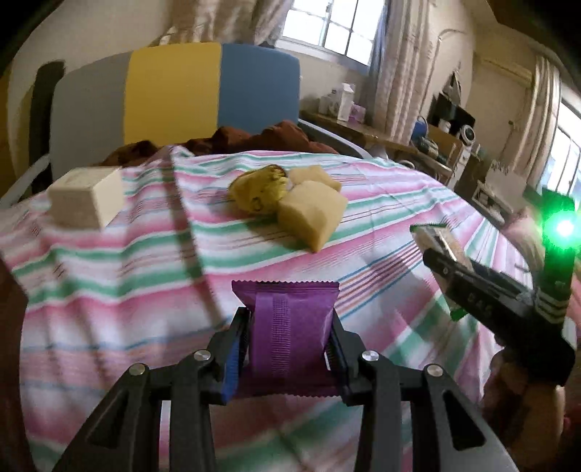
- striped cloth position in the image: 127,291
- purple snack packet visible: Yes.
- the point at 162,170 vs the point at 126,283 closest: point at 126,283
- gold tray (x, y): Not in the image.
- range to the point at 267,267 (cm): 18
